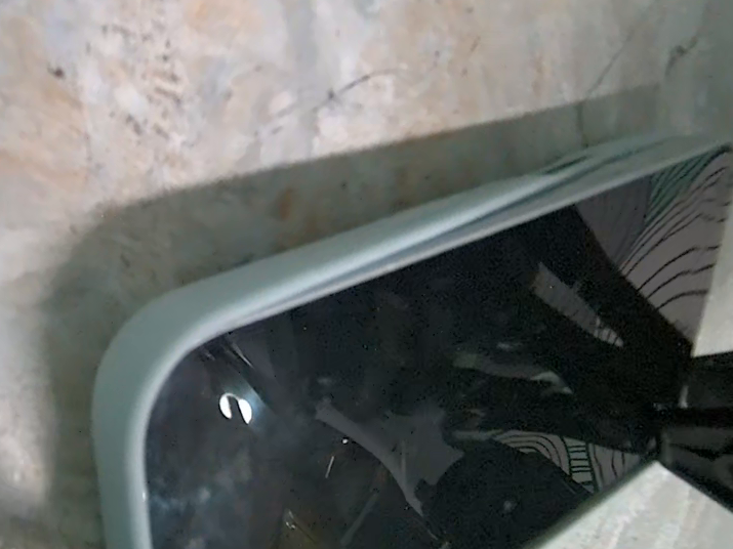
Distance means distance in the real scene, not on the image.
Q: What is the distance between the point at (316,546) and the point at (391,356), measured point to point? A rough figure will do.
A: 3 centimetres.
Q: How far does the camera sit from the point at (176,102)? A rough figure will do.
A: 9 centimetres.
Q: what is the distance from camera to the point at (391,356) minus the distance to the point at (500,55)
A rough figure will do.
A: -3 centimetres.
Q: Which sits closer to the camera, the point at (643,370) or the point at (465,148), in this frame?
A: The point at (465,148).
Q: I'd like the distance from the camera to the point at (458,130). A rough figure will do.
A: 14 centimetres.
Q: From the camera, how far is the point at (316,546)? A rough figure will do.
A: 11 centimetres.
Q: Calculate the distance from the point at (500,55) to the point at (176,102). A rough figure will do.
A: 7 centimetres.
